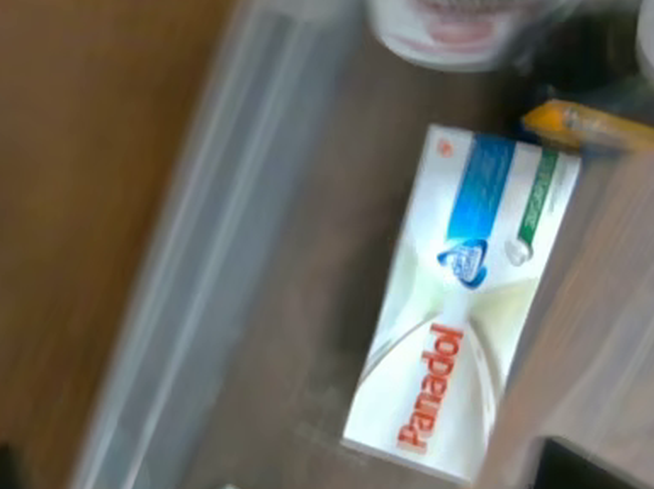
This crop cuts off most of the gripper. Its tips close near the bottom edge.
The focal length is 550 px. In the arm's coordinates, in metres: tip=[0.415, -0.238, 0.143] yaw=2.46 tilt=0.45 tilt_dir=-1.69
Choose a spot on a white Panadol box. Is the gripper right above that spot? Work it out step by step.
White Panadol box: at (493, 185)
Where the gripper would land: (364, 329)
Gap right in the picture ≈ 0.047 m
Gap up in the picture ≈ 0.058 m
Picture right, in the arm's axes = (cos(yaw), sin(yaw)) = (cos(2.46), sin(2.46)) = (-0.777, 0.630)
Picture up, in the arm's axes = (-sin(yaw), cos(yaw)) = (-0.630, -0.777)
Move = gap right × picture right + gap up × picture up = 0.047 × (-0.777, 0.630) + 0.058 × (-0.630, -0.777) = (-0.073, -0.015) m
New position = tip + move = (0.415, -0.238) + (-0.073, -0.015) = (0.342, -0.253) m
Length of the move = √((-0.073)² + (-0.015)²) = 0.075 m
Lined up (within 0.02 m)? 0.075 ≥ 0.02, so no
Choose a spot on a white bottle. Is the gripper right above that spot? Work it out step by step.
White bottle: at (452, 12)
Where the gripper would land: (364, 329)
Gap right in the picture ≈ 0.030 m
Gap up in the picture ≈ 0.106 m
Picture right, in the arm's axes = (cos(yaw), sin(yaw)) = (cos(2.46), sin(2.46)) = (-0.777, 0.630)
Picture up, in the arm's axes = (-sin(yaw), cos(yaw)) = (-0.630, -0.777)
Move = gap right × picture right + gap up × picture up = 0.030 × (-0.777, 0.630) + 0.106 × (-0.630, -0.777) = (-0.090, -0.063) m
New position = tip + move = (0.415, -0.238) + (-0.090, -0.063) = (0.325, -0.301) m
Length of the move = √((-0.090)² + (-0.063)²) = 0.110 m
Lined up (within 0.02 m)? 0.110 ≥ 0.02, so no
